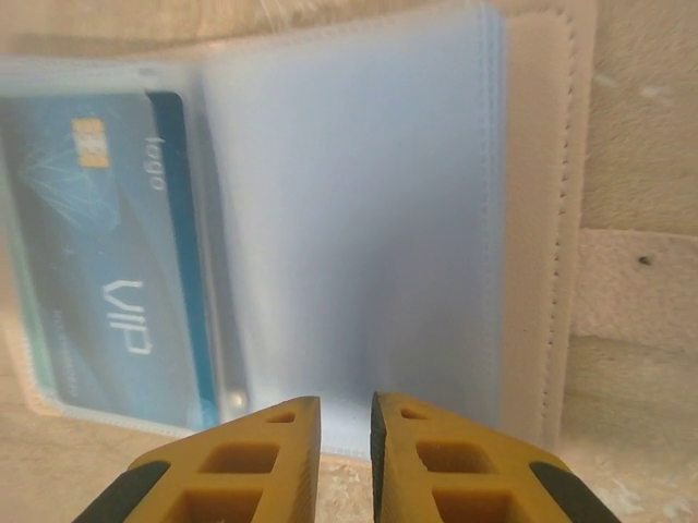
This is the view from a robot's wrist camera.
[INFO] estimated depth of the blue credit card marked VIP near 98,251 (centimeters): 10.7
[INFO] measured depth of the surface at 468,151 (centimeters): 8.5
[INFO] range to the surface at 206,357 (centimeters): 10.8
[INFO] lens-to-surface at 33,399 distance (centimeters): 15.2
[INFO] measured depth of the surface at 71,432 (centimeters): 15.0
